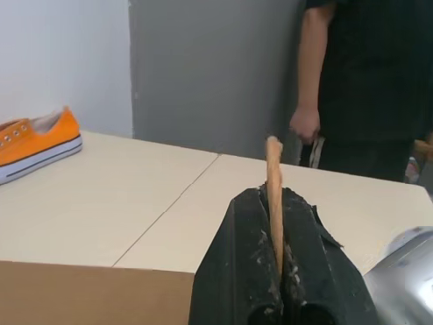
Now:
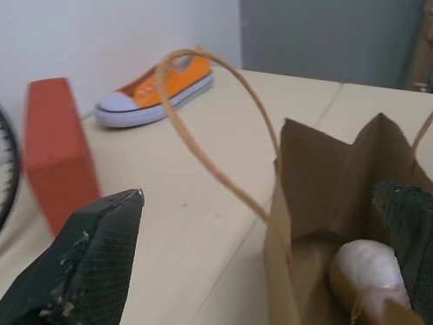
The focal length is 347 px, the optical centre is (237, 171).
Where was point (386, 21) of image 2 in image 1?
[272, 101]
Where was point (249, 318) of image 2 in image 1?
out of view
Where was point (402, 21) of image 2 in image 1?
[286, 102]
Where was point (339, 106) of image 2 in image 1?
[212, 176]
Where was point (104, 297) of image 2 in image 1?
on the gripper
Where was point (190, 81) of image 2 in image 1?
[50, 144]
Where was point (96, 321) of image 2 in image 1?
on the gripper
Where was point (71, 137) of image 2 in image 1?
out of view
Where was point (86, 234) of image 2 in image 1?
on the gripper
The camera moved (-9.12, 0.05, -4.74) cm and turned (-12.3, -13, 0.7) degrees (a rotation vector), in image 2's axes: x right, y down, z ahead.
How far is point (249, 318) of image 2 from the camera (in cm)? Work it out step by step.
Match in image 1: out of view, so can't triangulate
Depth: about 29.9 cm
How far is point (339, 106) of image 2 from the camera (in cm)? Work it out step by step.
Match in image 1: (212, 176)
Lens distortion: small
With the camera's turn undone = (212, 176) rotated by (12.3, 13, -0.7) degrees = (291, 100)
Disparity in x = 291 - 339 = -48 px
Pixels from centre = 291 - 237 = 54 px
Depth = (focal length * move right - pixels from centre * move ahead) / disparity = (347 * (-9.12) - 54 * (-4.74)) / (-48) = (-3164.64 - (-255.96)) / (-48) = -2908.68 / (-48) = 60.6 cm
